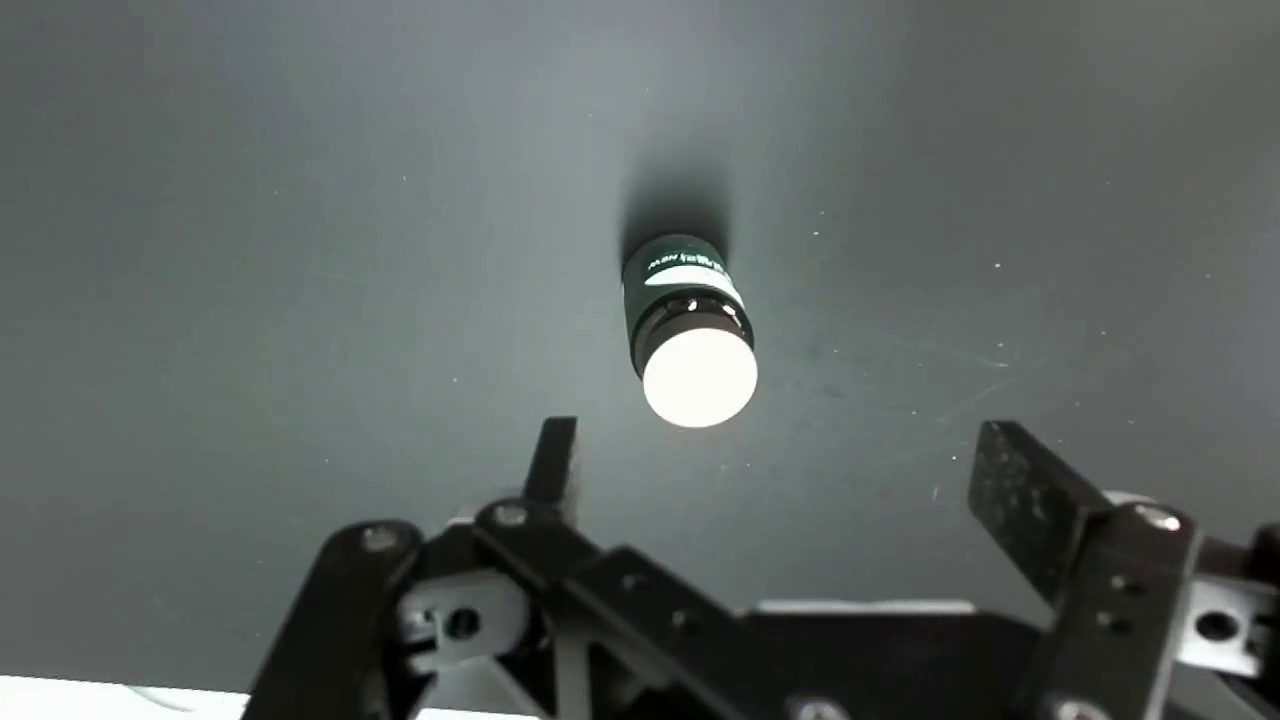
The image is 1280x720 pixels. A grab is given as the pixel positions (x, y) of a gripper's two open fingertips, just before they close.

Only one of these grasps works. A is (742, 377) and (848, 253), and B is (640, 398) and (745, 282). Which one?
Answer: B

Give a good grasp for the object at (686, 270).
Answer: [[612, 365], [771, 323]]

